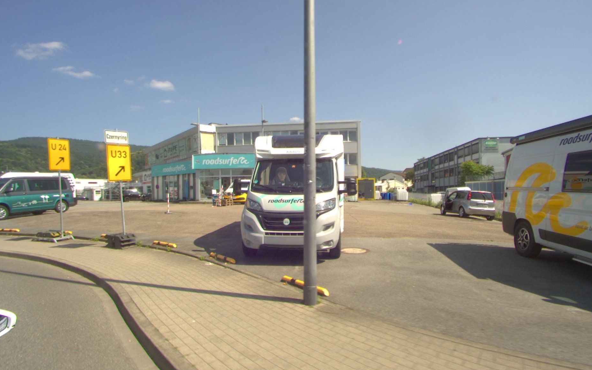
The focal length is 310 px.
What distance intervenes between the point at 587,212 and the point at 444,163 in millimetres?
75456

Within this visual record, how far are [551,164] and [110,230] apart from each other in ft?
40.4

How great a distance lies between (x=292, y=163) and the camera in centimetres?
690

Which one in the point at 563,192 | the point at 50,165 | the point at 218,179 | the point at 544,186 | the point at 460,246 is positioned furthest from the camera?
the point at 218,179

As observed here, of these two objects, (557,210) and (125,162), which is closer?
(557,210)

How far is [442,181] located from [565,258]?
74.8m

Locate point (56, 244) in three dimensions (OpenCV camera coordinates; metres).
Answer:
(-6.82, 1.64, 8.86)

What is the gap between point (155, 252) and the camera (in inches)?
294

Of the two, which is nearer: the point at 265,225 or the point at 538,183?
the point at 265,225

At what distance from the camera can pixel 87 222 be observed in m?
12.5

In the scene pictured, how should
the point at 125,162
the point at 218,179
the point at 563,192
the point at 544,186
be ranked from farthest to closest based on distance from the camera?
the point at 218,179, the point at 125,162, the point at 544,186, the point at 563,192

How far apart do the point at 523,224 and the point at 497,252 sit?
2.67 feet

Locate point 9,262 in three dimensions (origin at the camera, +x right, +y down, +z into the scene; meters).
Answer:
(-6.44, 1.68, 6.98)

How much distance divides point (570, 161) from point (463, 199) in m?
12.7

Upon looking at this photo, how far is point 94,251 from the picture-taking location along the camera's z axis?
775 cm

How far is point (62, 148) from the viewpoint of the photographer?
31.3 feet

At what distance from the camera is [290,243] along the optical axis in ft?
18.9

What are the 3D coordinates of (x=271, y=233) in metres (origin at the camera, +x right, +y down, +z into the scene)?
(-0.46, 0.88, 5.90)

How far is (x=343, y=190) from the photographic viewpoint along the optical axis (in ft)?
25.7

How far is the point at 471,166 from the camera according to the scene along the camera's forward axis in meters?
48.4

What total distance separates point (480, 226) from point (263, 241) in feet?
36.4

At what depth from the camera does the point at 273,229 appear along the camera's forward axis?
5.87 metres

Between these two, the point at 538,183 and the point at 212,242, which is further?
the point at 212,242
